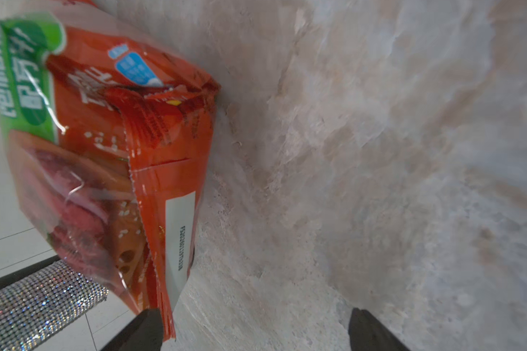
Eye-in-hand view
Quick one: is the bag located at (x=106, y=108) leftward of the tool tip?
(A) Yes (B) No
-> A
How far is the bag located at (x=106, y=108) beyond where the jaws currently end, along the gripper axis?
(A) 3 mm (B) 12 mm (C) 5 mm (D) 25 mm
-> D
To have my jaws aim straight at the bag located at (x=106, y=108), which way in my camera view: up or down?
(A) down (B) up
-> B
